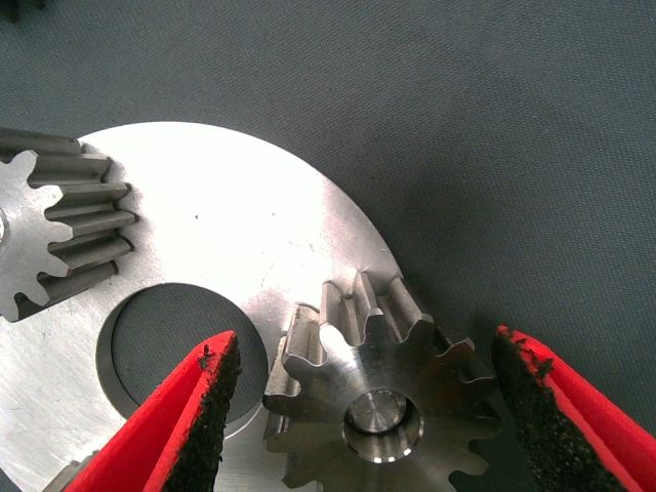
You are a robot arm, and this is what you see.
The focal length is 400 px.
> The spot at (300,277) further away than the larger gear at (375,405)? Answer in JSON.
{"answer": true}
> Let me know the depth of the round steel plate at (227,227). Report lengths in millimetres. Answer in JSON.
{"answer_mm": 108}
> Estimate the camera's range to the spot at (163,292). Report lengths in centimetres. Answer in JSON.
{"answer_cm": 11.8}
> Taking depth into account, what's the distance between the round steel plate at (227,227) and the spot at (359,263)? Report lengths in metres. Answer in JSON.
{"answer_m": 0.038}
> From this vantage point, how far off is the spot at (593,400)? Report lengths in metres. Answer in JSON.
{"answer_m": 0.067}
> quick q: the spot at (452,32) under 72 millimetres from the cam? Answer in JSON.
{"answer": false}
